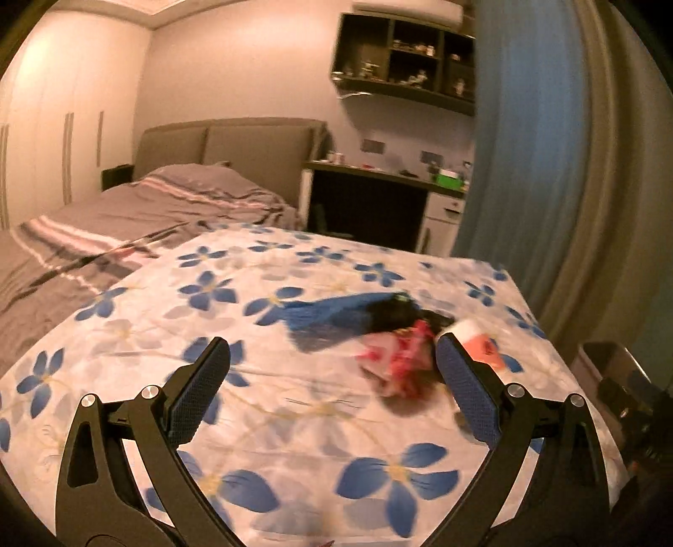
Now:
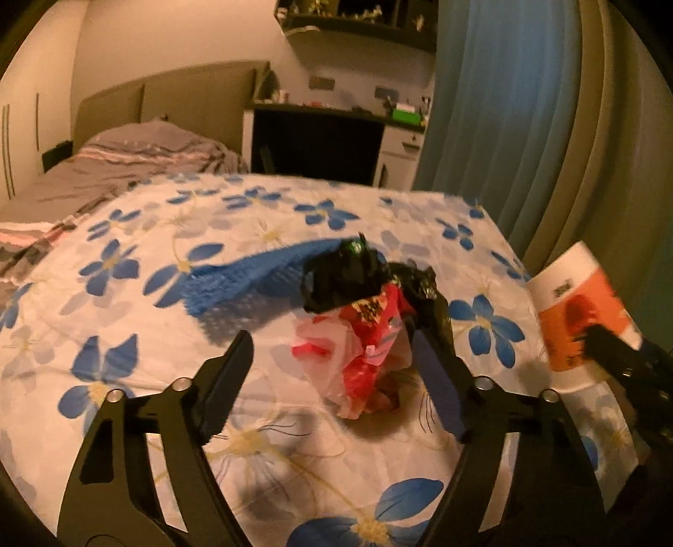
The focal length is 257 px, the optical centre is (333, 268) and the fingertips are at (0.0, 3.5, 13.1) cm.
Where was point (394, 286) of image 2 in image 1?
[423, 323]
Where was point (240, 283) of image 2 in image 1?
[325, 314]
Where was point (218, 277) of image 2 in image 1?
[308, 309]
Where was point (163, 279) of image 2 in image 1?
[259, 307]
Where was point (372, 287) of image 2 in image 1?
[409, 323]
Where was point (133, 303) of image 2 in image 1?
[236, 319]
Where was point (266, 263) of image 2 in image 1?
[340, 304]
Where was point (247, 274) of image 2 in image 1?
[329, 309]
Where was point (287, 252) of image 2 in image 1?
[354, 298]
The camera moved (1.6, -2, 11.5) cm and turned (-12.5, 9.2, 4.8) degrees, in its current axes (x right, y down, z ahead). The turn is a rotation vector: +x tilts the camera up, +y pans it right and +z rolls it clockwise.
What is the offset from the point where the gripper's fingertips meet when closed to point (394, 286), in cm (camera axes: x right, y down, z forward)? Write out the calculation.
Same point in image 1: (423, 323)
Lens distortion: too large to triangulate
Depth ≈ 15.1 cm
Right of the camera = (x − centre x) × depth ÷ focal length = (394 − 333) × 15.1 ÷ 257 = 3.6 cm
Down from the camera = (y − centre y) × depth ÷ focal length = (286 − 268) × 15.1 ÷ 257 = 1.1 cm
From the fingertips = (right, down, depth) − fingertips = (3.6, 1.1, 15.1) − (0.0, 3.5, 13.1) = (3.6, -2.4, 2.0) cm
If I closed now, would that point be between the fingertips? no
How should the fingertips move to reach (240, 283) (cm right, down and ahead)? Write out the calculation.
Same point in image 1: (325, 314)
Lens distortion: too large to triangulate
Depth ≈ 19.3 cm
Right of the camera ≈ -7.3 cm
Down from the camera ≈ 1.2 cm
From the fingertips = (right, down, depth) − fingertips = (-7.3, 1.2, 19.3) − (0.0, 3.5, 13.1) = (-7.3, -2.3, 6.2) cm
If I closed now, would that point be between the fingertips? no
